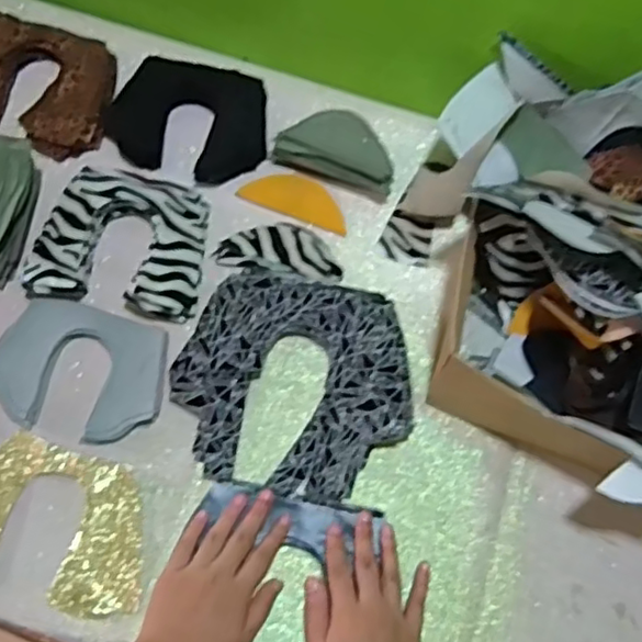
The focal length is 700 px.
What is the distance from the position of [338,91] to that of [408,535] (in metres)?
0.465

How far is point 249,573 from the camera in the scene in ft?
1.748

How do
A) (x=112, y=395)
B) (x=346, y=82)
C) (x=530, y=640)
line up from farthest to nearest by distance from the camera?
1. (x=346, y=82)
2. (x=112, y=395)
3. (x=530, y=640)

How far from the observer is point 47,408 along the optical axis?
59.7 cm

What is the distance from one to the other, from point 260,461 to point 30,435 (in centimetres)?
19.9

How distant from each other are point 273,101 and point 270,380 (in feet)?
0.987

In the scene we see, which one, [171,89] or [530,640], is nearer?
[530,640]

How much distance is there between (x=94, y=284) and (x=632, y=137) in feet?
1.594

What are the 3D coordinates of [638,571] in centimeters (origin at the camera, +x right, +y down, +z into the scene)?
(26.0, 20.6, 56.7)

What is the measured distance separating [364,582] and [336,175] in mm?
381

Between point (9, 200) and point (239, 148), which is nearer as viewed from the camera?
point (9, 200)

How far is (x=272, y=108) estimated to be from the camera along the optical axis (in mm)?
734

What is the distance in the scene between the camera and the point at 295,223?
0.690 m

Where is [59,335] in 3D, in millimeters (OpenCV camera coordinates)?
(-236, 13, 621)

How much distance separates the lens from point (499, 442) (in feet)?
1.992

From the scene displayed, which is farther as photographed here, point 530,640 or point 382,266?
point 382,266

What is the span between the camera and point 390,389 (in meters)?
0.598

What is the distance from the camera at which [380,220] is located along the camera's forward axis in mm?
694

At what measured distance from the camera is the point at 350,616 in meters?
0.507

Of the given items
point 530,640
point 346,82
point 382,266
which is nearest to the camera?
point 530,640

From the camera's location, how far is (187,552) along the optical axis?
1.782 ft

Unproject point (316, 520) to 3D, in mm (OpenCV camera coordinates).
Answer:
(-4, 169, 577)

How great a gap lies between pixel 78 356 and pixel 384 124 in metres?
0.395
